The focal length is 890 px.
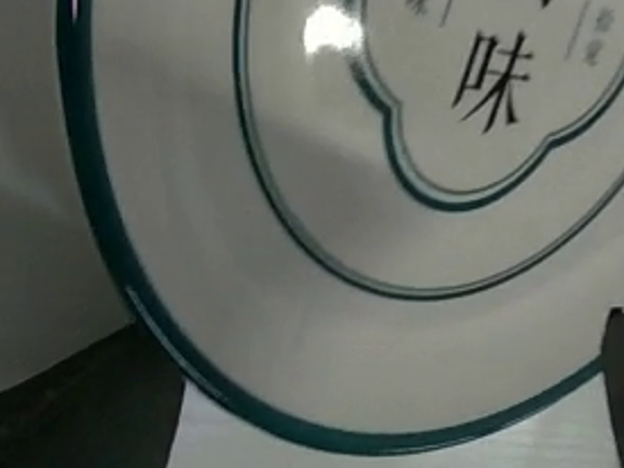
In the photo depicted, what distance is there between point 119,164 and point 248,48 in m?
0.03

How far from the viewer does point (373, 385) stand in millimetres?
189

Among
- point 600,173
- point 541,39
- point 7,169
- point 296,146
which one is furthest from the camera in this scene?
point 600,173

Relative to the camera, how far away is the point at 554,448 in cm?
24.4

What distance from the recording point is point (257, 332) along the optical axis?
16.5 cm

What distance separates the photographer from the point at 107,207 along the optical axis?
125 mm

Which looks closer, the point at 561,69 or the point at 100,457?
the point at 100,457

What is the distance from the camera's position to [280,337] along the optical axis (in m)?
0.17

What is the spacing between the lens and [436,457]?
8.47 inches

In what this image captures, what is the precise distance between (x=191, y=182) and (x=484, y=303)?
0.08 meters

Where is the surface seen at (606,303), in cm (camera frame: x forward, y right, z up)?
(22.6, 7.7, -1.8)

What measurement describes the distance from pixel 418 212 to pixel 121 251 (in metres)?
0.07

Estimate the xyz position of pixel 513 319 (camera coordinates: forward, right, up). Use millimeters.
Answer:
(206, 48, -20)

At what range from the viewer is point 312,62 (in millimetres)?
146

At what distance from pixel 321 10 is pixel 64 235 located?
5.3 centimetres

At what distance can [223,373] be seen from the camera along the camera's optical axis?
0.528 feet

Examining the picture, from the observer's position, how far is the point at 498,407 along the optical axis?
0.716ft

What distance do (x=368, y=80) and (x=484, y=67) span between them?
0.03 m

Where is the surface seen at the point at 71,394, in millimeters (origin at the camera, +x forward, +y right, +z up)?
(110, -28, -19)

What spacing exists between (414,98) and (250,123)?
33mm

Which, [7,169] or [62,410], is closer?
[62,410]

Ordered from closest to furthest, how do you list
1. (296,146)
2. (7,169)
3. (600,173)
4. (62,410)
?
(62,410)
(7,169)
(296,146)
(600,173)

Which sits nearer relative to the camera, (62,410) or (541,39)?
(62,410)
